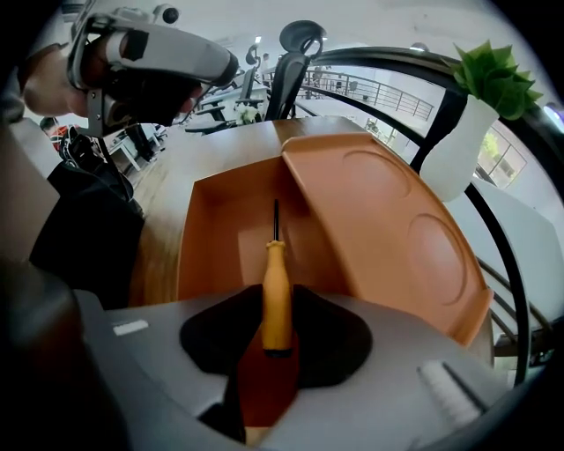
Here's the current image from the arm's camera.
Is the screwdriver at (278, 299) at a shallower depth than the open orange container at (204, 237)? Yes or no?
yes
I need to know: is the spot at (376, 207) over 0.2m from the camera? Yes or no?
no
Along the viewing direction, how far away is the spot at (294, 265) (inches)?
Its depth is about 5.8in.
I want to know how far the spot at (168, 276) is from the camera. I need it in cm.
Estimated at 14.7cm.
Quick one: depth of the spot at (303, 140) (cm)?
Approximately 14.1cm.
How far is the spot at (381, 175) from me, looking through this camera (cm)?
Close to 11.8cm.
